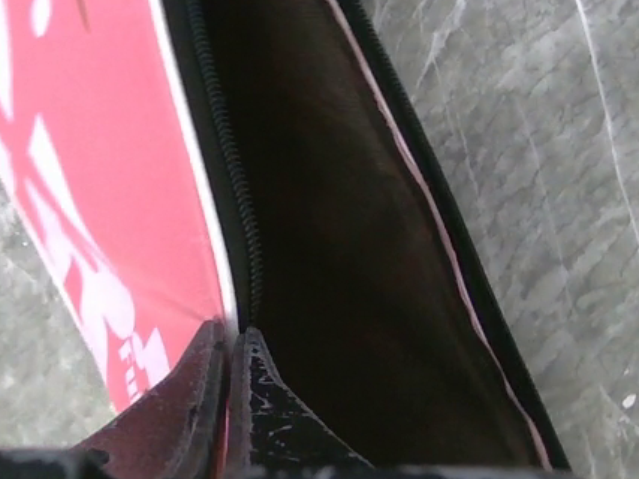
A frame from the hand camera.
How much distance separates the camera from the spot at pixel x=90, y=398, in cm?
35.8 centimeters
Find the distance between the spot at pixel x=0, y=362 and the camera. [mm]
359 millimeters
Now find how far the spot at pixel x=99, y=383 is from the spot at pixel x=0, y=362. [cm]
6.1 centimeters
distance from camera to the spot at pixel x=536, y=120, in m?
0.356 meters
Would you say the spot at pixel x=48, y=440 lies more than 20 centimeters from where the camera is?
Yes
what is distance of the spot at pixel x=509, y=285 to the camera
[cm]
35.4 centimeters
